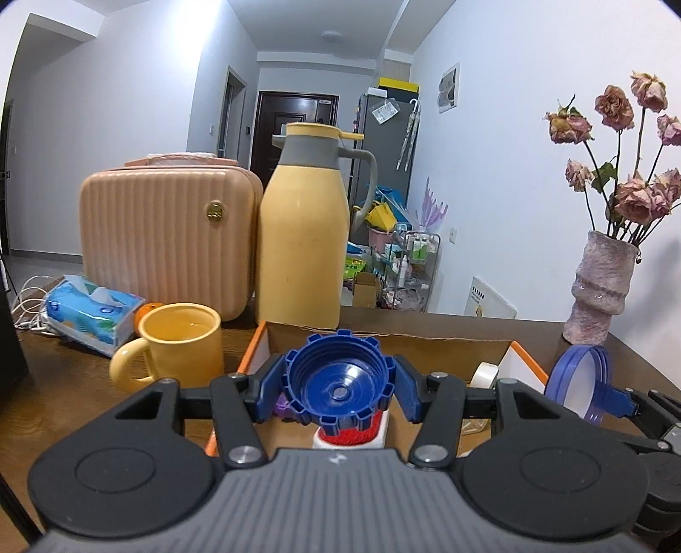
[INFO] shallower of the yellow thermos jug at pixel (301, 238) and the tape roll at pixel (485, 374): The tape roll
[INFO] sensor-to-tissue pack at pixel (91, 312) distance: 32.2cm
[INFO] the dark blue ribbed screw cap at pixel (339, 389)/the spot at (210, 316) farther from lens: The spot at (210, 316)
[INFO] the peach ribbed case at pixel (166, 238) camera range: 40.8cm
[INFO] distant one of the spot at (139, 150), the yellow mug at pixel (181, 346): The spot at (139, 150)
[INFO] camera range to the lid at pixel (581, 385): 15.1cm
